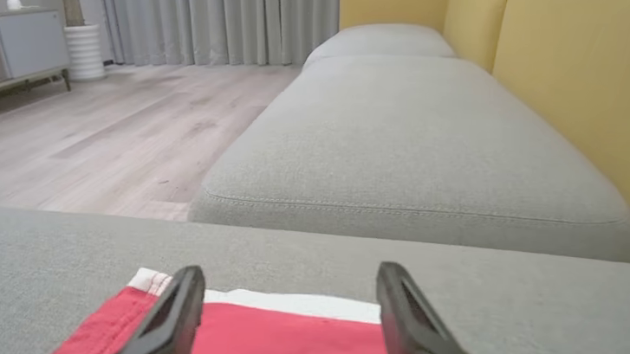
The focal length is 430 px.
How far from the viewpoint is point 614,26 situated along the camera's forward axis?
27.47 inches

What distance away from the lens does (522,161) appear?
1.884ft

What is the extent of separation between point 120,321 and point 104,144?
69.79 inches

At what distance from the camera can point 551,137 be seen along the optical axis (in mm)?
685

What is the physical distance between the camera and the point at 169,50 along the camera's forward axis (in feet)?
12.07

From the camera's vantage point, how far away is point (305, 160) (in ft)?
1.92

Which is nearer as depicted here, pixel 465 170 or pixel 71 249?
pixel 71 249

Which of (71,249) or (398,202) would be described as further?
(398,202)

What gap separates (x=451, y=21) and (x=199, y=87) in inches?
60.02

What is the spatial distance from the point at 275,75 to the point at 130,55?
1462 millimetres

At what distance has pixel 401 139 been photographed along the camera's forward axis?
62.3 cm

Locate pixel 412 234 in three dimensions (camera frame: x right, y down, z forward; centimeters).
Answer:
(11.2, 6.7, 49.8)

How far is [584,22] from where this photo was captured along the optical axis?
80.9 cm

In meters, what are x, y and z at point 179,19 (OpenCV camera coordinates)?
(-1.087, -1.249, 3.589)

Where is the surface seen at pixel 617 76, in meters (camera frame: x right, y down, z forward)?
(0.433, -0.142, 0.665)

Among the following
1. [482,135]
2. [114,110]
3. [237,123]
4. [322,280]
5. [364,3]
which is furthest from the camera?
[364,3]

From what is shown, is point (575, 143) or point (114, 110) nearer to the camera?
point (575, 143)

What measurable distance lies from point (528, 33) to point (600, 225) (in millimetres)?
772

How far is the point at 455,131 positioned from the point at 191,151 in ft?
4.04

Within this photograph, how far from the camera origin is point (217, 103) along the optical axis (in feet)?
7.94

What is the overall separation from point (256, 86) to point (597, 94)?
2.28m

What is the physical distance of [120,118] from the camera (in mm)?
2161

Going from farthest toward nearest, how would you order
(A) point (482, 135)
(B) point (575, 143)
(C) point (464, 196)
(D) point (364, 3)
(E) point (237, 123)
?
(D) point (364, 3)
(E) point (237, 123)
(B) point (575, 143)
(A) point (482, 135)
(C) point (464, 196)
